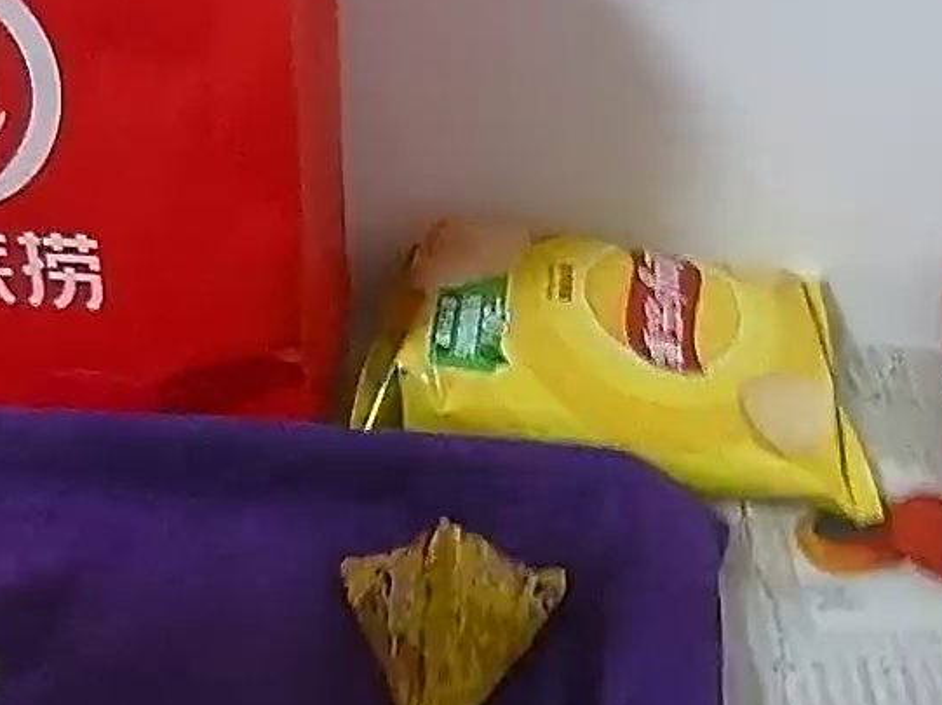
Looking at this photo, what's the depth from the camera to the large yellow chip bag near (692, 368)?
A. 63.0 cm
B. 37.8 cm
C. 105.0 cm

B. 37.8 cm

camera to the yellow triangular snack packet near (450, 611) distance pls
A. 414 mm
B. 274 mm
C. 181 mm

B. 274 mm

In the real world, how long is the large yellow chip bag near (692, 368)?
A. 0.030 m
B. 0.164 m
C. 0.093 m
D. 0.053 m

B. 0.164 m

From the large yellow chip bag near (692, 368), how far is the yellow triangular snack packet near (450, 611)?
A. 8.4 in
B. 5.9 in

B. 5.9 in

